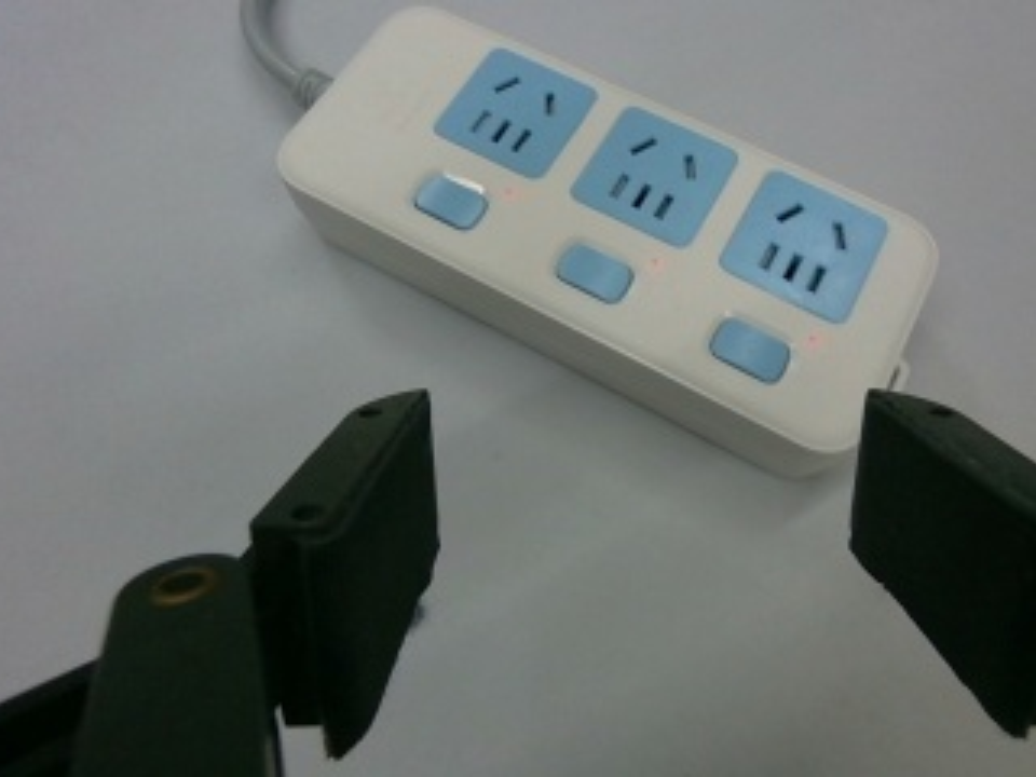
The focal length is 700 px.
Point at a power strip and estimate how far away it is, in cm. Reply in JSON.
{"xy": [662, 254], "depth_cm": 17.3}
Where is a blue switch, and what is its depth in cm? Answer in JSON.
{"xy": [743, 348], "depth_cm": 16.5}
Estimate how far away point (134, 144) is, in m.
0.218
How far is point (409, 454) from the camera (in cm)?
9.0
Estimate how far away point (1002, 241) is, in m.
0.212
